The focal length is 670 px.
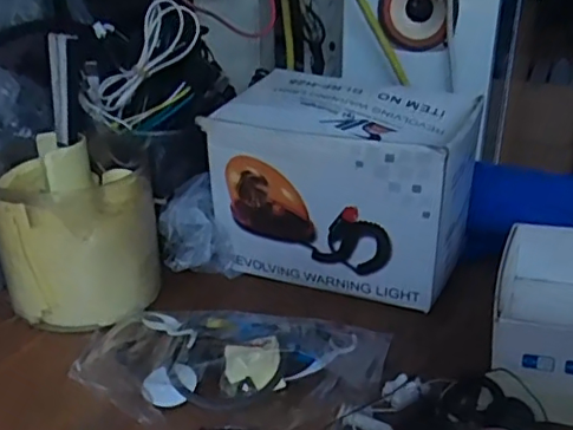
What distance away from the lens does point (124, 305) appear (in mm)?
540

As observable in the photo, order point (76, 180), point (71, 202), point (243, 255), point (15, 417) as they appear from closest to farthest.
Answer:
point (15, 417) → point (71, 202) → point (76, 180) → point (243, 255)

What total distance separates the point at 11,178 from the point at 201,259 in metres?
0.17

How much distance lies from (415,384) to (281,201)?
18.8 centimetres

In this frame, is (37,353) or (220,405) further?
(37,353)

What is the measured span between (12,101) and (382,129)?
1.083 feet

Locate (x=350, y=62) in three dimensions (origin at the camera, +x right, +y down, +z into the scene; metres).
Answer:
(0.068, -0.161, 0.716)

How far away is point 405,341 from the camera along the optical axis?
500 mm

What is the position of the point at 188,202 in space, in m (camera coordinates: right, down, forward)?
(-0.084, -0.010, 0.583)

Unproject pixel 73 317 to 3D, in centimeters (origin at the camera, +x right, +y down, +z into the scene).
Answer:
(-16.7, 8.1, 53.3)

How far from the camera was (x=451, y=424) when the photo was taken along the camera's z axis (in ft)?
1.37

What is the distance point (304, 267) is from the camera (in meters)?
0.57

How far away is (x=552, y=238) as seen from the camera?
553 millimetres

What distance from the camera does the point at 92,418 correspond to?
1.447 feet

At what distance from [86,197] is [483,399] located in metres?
0.32

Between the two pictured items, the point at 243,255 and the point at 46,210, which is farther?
the point at 243,255

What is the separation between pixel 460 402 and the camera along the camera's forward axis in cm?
44.3

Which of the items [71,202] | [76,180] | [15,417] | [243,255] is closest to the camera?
[15,417]

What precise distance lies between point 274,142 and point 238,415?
8.29 inches

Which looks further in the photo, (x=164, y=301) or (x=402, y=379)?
(x=164, y=301)

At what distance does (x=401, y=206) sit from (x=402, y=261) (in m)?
0.05

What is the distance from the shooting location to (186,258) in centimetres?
56.8

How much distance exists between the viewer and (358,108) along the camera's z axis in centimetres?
57.9
